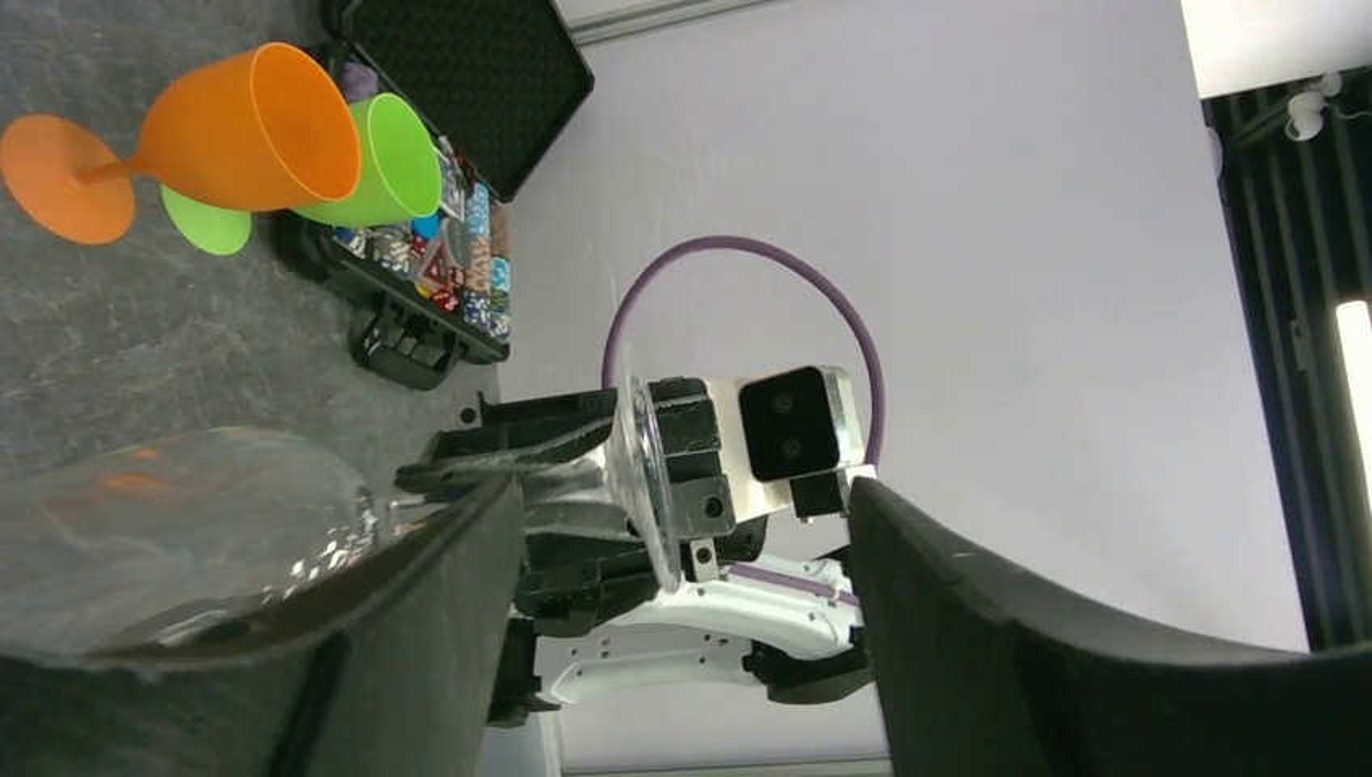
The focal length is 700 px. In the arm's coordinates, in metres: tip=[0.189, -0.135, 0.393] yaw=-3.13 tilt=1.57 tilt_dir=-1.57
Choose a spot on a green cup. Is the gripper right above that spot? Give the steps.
Green cup: at (374, 209)
Going straight down, the gripper lands: left of the picture
Gap right in the picture ≈ 0.101 m
Gap up in the picture ≈ 0.308 m
Picture right, in the arm's axes = (cos(yaw), sin(yaw)) = (cos(-3.13), sin(-3.13)) = (-1.000, -0.012)
Picture up, in the arm's axes = (-sin(yaw), cos(yaw)) = (0.012, -1.000)
Move = gap right × picture right + gap up × picture up = 0.101 × (-1.000, -0.012) + 0.308 × (0.012, -1.000) = (-0.097, -0.309) m
Target = tip + move = (0.189, -0.135) + (-0.097, -0.309) = (0.092, -0.444) m
Length of the move = √((-0.097)² + (-0.309)²) = 0.324 m
Lined up (within 0.02 m)? 0.324 ≥ 0.02, so no
